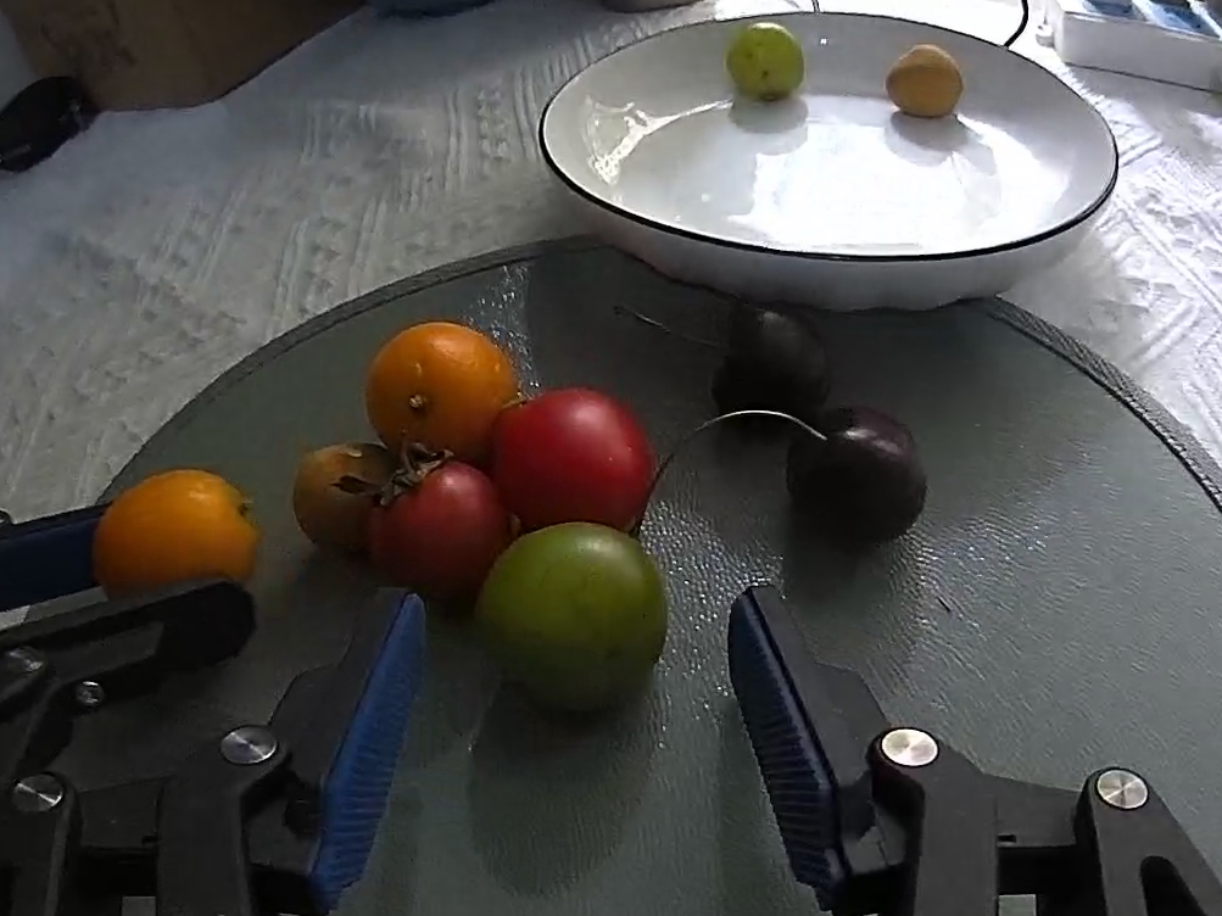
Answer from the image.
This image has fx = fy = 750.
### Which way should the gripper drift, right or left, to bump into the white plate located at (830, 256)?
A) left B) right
B)

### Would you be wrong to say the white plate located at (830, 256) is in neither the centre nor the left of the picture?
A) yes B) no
B)

